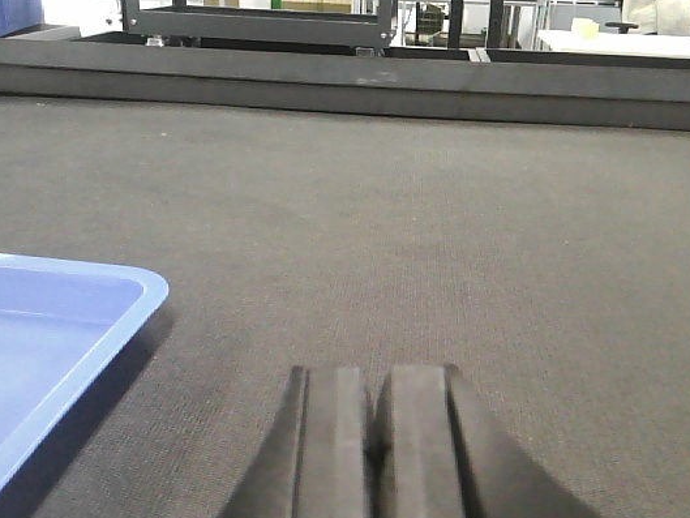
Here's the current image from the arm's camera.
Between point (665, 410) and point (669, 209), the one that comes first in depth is point (665, 410).
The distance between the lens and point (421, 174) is 69.5 cm.
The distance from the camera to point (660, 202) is 62.9 cm.
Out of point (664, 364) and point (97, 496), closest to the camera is point (97, 496).
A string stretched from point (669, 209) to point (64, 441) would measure 54.9 cm.
